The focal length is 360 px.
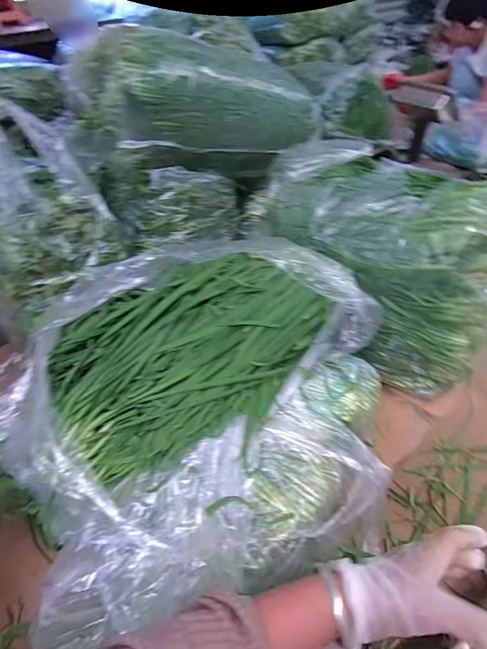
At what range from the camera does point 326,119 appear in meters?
1.860

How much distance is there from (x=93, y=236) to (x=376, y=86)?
1.906 metres

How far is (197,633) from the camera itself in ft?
0.857

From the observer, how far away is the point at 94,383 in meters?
0.551

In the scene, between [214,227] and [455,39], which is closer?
[214,227]

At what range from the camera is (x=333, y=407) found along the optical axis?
59.1 cm

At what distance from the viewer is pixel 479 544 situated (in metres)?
0.345

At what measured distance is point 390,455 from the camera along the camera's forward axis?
2.460 ft

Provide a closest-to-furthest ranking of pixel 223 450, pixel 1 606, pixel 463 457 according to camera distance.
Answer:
pixel 223 450 → pixel 1 606 → pixel 463 457

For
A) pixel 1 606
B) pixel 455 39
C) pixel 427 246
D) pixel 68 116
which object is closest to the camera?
pixel 427 246

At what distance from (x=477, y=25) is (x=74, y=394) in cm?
230.8

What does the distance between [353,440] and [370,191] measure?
500 millimetres

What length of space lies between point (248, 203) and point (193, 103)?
33.7cm

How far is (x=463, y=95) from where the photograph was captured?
1774 mm

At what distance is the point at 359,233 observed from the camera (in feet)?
2.360

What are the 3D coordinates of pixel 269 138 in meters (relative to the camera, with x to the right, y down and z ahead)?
(0.065, -0.470, 0.913)

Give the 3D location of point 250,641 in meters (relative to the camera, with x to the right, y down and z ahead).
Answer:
(0.005, 0.223, 0.255)

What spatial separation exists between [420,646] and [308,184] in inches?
38.04

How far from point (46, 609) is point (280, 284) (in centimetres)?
56.3

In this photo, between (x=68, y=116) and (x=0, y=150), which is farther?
(x=68, y=116)

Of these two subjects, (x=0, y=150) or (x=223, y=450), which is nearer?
(x=223, y=450)

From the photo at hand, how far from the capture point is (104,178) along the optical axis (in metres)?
0.887

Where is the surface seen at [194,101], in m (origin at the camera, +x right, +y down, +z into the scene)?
(-0.104, -0.479, 0.776)
